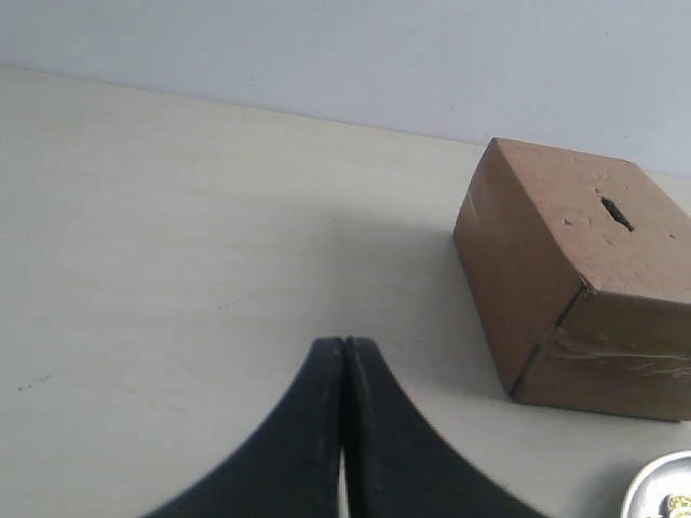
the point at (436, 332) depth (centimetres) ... 38.9
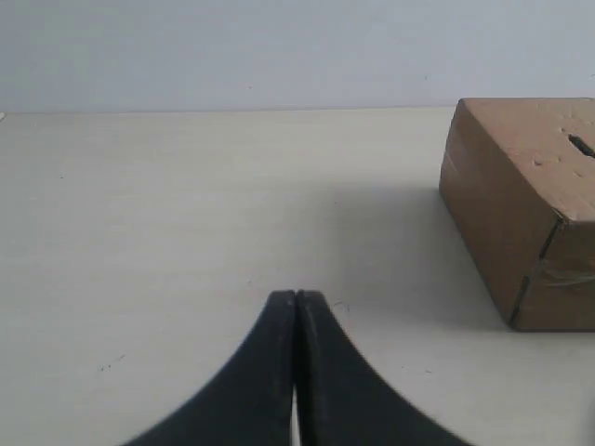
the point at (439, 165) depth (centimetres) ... 53.8
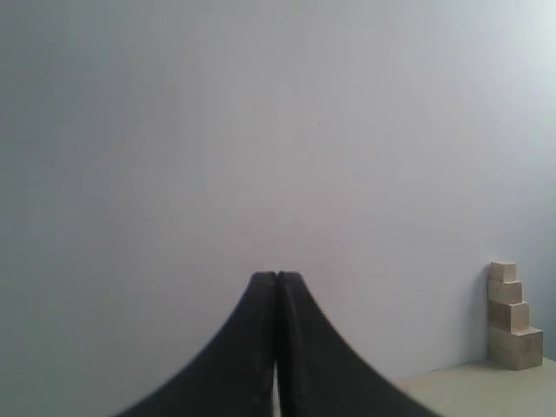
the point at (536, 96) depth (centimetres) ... 104.3
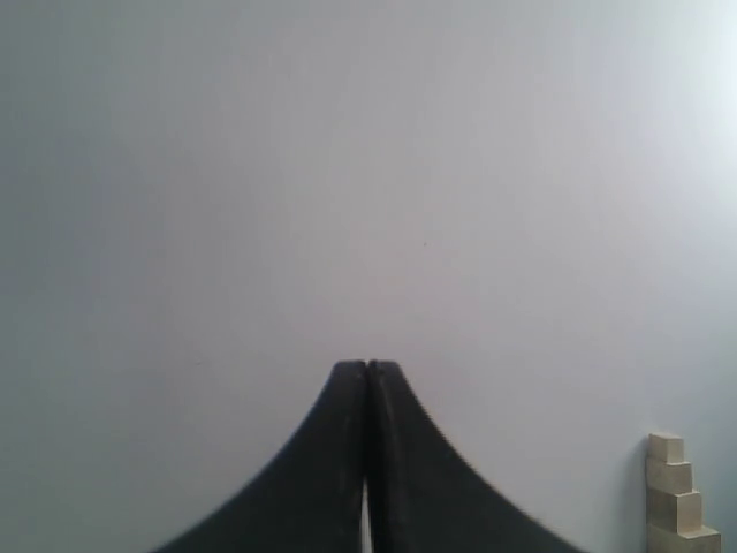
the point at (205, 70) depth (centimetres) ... 70.8
